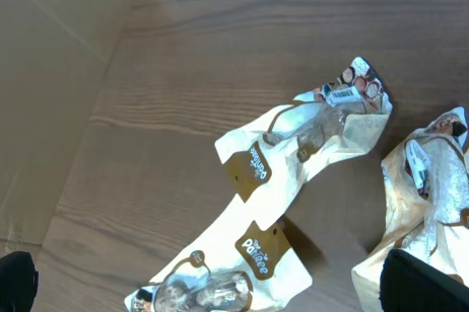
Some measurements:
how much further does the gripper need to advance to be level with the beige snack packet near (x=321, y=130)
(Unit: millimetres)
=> ~300 millimetres.
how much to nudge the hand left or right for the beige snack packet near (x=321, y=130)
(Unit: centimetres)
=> Right 15.7 centimetres.
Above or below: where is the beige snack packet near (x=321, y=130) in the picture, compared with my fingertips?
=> Above.
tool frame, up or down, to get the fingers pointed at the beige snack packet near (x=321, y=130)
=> Down.
